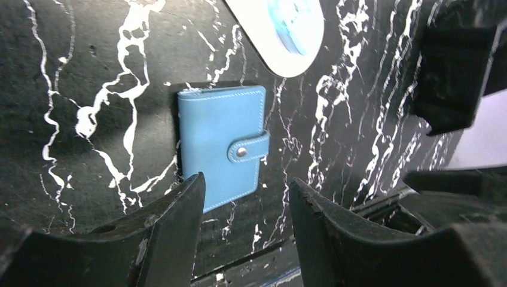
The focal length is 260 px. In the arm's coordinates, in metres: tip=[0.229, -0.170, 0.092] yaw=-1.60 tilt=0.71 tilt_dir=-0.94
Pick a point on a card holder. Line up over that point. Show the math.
Card holder: pixel (224, 136)
Going straight down, the gripper lands at: (199, 138)
Gap right in the picture ≈ 0.022 m
Gap up in the picture ≈ -0.003 m
Picture right, in the arm's axes = (cos(yaw), sin(yaw)) = (cos(-1.60), sin(-1.60)) = (-0.029, -1.000)
Picture up, in the arm's axes = (-sin(yaw), cos(yaw)) = (1.000, -0.029)
Move = gap right × picture right + gap up × picture up = 0.022 × (-0.029, -1.000) + (-0.003) × (1.000, -0.029) = (-0.004, -0.022) m
New position = tip + move = (0.229, -0.170) + (-0.004, -0.022) = (0.225, -0.192) m
Distance to move = √((-0.004)² + (-0.022)²) = 0.022 m
Lined up already (within 0.02 m)? 0.022 ≥ 0.02, so no
